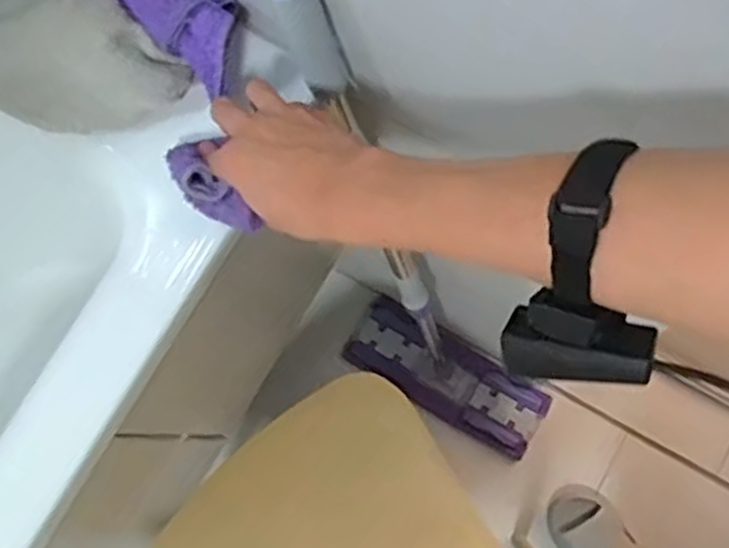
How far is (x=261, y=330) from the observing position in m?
1.224

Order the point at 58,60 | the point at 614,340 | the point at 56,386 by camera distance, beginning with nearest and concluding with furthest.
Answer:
the point at 614,340 < the point at 58,60 < the point at 56,386

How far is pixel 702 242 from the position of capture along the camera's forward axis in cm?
29.2

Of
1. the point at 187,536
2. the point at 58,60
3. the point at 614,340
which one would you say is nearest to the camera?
the point at 614,340

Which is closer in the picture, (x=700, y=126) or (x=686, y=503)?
(x=700, y=126)

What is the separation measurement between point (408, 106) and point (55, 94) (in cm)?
25.1

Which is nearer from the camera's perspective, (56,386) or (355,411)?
(56,386)

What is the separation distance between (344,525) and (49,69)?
0.570 meters

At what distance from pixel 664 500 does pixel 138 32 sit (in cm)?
104.9

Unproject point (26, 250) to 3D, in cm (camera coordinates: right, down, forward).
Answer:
(-32.0, -2.2, 73.7)

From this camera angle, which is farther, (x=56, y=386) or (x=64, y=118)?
(x=56, y=386)

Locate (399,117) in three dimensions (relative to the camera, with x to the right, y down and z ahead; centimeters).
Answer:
(2.7, -12.1, 59.8)

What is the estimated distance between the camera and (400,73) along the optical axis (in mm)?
523

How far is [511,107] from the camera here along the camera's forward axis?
480mm

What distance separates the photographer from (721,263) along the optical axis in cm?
29.0

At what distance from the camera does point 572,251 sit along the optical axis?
12.87 inches

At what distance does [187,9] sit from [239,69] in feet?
0.235

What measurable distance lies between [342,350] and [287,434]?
39.2cm

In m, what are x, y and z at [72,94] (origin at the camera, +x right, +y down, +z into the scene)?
(-0.206, -0.127, 0.549)

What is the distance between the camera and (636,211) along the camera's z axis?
310 mm

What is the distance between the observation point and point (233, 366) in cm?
119.8

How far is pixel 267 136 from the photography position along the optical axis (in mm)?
466

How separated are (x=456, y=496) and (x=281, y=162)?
54.7cm
